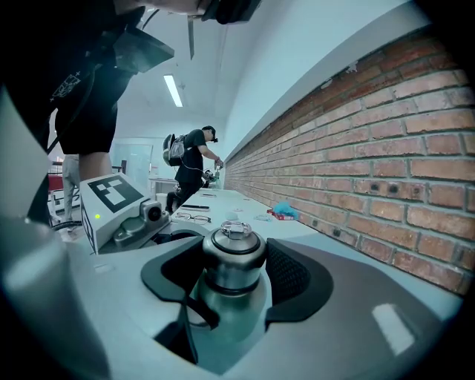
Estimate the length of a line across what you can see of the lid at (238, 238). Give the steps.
True size ≈ 3.8 cm
Edge pixels: (211, 236), (259, 240)
Size in pixels = √((259 − 211)² + (240 − 236)²) = 48 px
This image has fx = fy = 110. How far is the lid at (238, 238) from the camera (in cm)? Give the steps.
Depth = focal length × true size / size in pixels = 110 × 3.8 / 48 = 8.7 cm
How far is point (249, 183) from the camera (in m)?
1.289
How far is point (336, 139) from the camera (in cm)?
32.8
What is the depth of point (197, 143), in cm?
117.9
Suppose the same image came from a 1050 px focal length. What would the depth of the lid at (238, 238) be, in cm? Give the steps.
Depth = focal length × true size / size in pixels = 1050 × 3.8 / 48 = 83.1 cm
